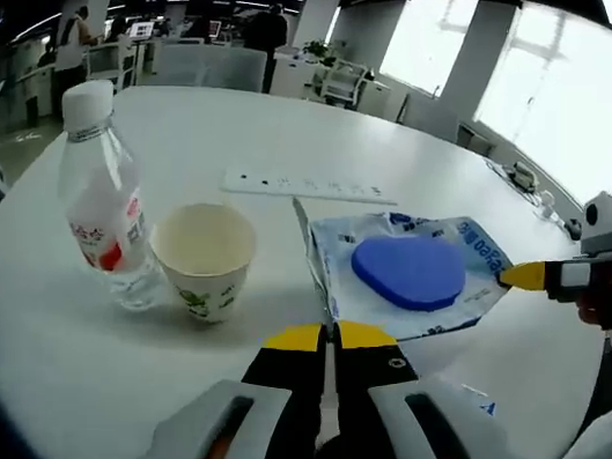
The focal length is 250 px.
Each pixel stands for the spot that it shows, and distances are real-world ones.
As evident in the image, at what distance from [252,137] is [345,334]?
0.454 meters

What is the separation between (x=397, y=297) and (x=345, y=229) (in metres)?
0.070

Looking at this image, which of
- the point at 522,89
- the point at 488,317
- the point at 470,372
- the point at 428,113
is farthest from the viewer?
the point at 522,89

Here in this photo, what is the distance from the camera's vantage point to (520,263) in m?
0.383

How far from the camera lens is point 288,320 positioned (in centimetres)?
20.9

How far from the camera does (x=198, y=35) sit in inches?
72.43

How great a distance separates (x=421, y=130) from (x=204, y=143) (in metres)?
1.256

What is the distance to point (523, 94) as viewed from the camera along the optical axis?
1387mm

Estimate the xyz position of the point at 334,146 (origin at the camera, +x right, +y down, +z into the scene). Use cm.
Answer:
(6.4, -19.0, 53.4)

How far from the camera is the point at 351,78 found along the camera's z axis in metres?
2.685

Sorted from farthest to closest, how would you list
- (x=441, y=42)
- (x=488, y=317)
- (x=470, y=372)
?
(x=441, y=42) → (x=488, y=317) → (x=470, y=372)

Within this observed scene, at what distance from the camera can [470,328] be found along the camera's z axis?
0.774 ft

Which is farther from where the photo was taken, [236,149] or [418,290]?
[236,149]

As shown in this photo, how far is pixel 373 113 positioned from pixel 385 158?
2.934 m

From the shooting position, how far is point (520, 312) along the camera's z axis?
0.269m

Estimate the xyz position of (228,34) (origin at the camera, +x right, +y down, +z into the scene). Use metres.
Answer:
(-1.022, -2.330, 2.158)

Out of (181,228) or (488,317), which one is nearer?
(181,228)

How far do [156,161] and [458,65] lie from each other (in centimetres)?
327.6

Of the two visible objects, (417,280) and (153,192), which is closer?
(417,280)

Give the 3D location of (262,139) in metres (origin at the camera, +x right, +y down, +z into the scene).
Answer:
(-0.092, -0.181, 0.467)

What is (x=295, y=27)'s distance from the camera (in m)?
4.017

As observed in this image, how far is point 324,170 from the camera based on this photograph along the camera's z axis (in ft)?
1.412

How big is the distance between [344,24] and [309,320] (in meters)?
6.801
